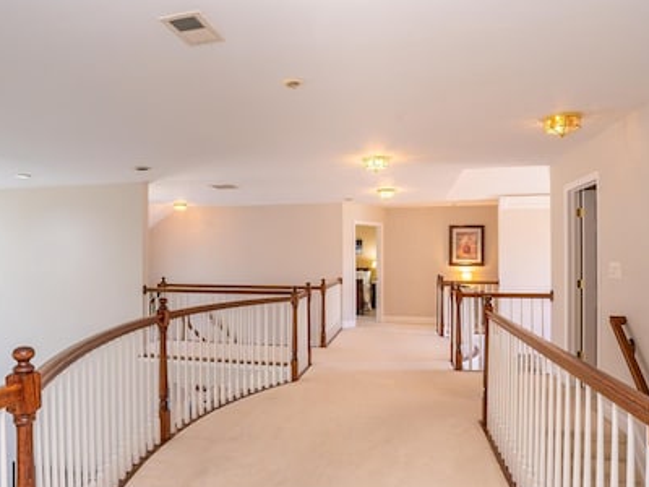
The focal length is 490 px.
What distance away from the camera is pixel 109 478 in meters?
2.78

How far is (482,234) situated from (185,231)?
590cm

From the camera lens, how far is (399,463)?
3.36 m

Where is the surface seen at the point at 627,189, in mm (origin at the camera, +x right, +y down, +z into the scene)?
(2261, -405, 3951)

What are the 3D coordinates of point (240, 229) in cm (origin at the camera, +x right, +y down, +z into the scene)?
(-165, -26, 939)

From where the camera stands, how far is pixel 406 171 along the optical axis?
6.10 meters

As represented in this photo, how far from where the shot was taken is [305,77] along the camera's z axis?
2862 mm

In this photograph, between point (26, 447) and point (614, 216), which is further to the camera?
point (614, 216)

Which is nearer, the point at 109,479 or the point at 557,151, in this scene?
the point at 109,479

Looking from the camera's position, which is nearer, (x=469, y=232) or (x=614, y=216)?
(x=614, y=216)

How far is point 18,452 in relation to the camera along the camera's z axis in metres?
1.71

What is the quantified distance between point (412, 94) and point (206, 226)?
22.8 feet

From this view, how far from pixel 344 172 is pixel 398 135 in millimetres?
1882

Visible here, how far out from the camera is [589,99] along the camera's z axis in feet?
11.3

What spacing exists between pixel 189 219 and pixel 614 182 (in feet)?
24.3

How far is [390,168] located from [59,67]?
3.93 meters

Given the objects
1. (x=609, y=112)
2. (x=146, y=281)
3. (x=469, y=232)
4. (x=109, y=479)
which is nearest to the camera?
(x=109, y=479)

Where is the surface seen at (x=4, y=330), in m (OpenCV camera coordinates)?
(-4.89, 1.33, 6.98)

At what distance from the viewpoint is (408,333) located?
8.71 m

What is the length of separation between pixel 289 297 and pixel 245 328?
0.62 meters

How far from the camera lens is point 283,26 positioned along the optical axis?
2247mm

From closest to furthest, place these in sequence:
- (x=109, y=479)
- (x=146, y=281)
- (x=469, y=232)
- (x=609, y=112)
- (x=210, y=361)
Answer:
(x=109, y=479) < (x=609, y=112) < (x=210, y=361) < (x=146, y=281) < (x=469, y=232)

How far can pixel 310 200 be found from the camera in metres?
8.89
